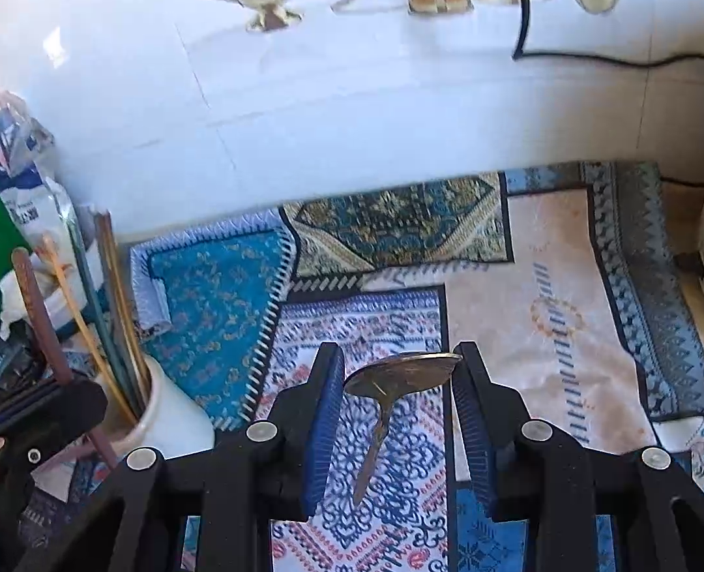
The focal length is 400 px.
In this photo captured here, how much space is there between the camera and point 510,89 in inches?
12.22

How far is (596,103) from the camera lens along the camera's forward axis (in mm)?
299

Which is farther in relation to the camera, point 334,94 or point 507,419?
point 334,94

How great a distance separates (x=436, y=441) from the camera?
29.3 cm

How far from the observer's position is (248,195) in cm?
45.1

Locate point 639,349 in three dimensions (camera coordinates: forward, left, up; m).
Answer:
(0.286, -0.250, -0.062)

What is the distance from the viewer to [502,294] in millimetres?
359

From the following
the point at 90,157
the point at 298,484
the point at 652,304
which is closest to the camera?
the point at 298,484

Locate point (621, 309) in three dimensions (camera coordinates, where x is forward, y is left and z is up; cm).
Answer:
(31.7, -25.1, -2.7)

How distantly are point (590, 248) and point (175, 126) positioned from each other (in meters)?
0.464

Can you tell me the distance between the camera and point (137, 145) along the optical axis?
41.2 centimetres

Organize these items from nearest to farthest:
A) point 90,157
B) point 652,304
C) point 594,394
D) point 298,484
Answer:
point 298,484 → point 594,394 → point 652,304 → point 90,157

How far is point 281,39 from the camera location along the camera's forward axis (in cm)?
30.6

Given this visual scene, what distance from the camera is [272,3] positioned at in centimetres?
28.0

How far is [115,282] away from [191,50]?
0.227 meters

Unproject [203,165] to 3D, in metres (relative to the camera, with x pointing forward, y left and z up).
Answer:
(0.425, 0.172, 0.134)

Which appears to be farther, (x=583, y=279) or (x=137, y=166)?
(x=137, y=166)

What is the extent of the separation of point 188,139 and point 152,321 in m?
0.210

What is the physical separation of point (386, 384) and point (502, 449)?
0.186 feet

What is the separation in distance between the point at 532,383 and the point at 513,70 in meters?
0.271

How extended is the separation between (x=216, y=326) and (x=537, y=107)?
0.401 m

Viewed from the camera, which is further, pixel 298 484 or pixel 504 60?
pixel 504 60

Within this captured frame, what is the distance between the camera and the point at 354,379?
129 millimetres
